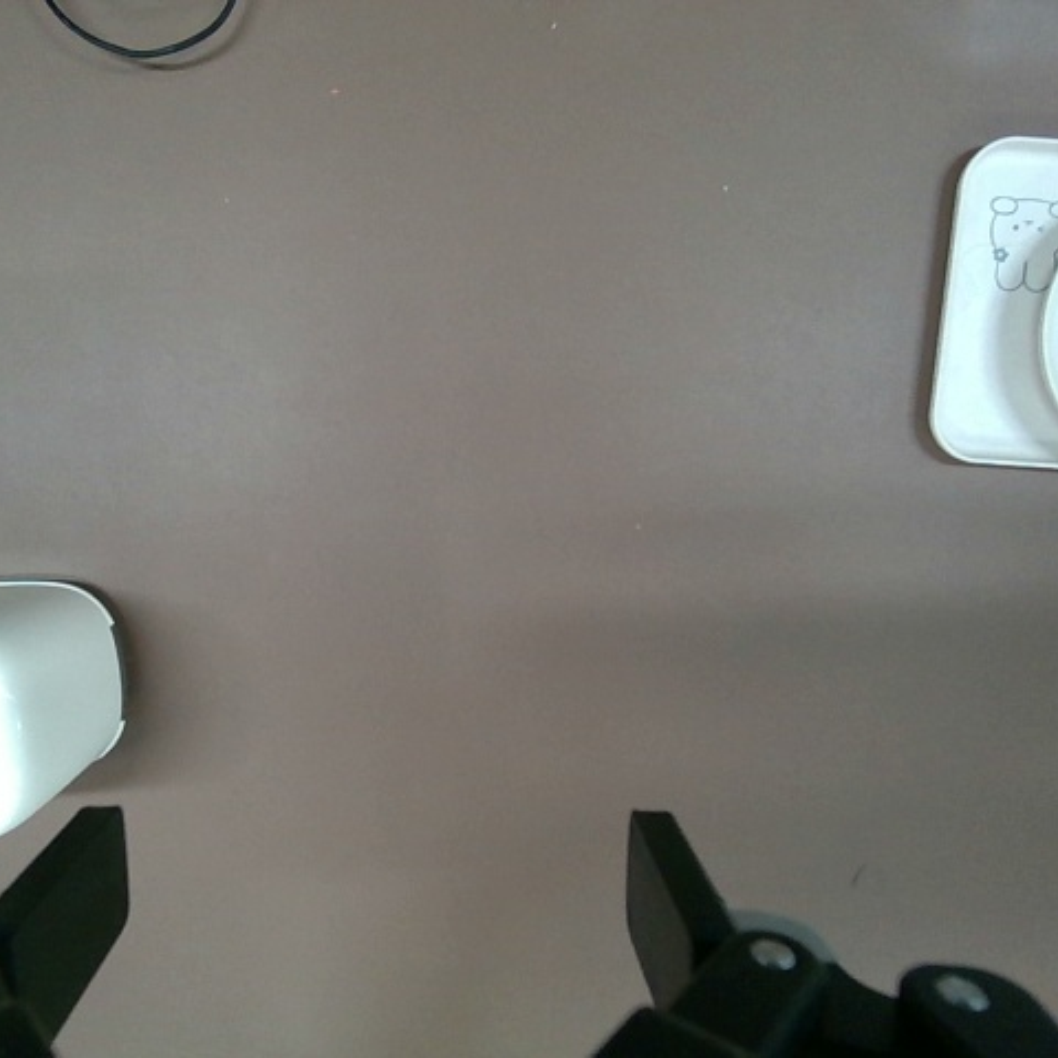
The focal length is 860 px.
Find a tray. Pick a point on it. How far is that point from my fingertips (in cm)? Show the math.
Where the fingertips would meet: pixel (376, 861), depth ≈ 16.4 cm
Tray: pixel (1028, 192), depth ≈ 58.9 cm
Ahead = object depth − fingertip depth = 58.9 − 16.4 = 42.5 cm
Right of the fingertips ≈ 42.6 cm
Down from the fingertips ≈ -30.3 cm
Distance = √(ahead² + right² + down²) = √(42.5² + 42.6² + (-30.3)²) = 67.4 cm
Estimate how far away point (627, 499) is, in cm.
61.0
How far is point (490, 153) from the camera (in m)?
0.587
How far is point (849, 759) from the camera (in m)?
0.629
